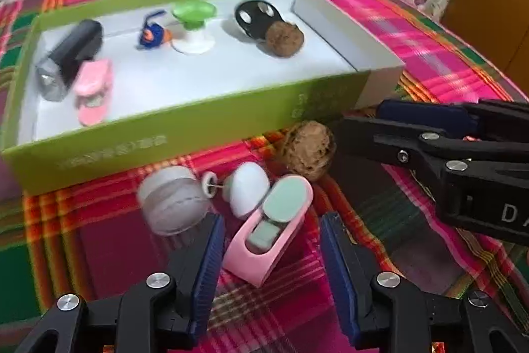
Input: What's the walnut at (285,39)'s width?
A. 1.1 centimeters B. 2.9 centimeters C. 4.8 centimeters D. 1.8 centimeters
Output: B. 2.9 centimeters
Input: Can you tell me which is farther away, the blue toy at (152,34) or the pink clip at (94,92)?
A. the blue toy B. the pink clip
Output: A. the blue toy
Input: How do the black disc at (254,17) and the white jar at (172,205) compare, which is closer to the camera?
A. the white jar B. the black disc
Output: A. the white jar
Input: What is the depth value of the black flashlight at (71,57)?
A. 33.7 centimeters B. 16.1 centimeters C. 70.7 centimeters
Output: B. 16.1 centimeters
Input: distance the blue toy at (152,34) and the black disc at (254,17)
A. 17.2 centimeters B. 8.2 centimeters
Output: B. 8.2 centimeters
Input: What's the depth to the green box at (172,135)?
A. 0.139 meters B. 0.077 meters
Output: A. 0.139 meters
